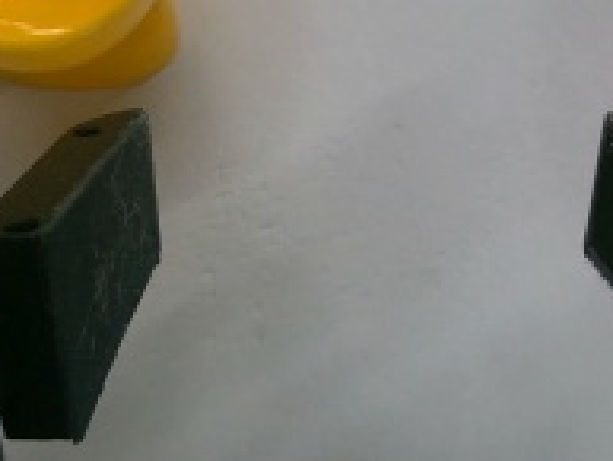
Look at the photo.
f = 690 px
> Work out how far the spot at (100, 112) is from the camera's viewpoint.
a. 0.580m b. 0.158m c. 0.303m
b.
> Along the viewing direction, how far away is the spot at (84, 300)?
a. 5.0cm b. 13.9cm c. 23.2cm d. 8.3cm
d.
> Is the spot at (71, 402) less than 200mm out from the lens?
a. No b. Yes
b.
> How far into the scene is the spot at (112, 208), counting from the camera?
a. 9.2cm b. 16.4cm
a.
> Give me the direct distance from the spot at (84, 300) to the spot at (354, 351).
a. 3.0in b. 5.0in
a.
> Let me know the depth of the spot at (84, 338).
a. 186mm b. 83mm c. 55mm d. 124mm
b.
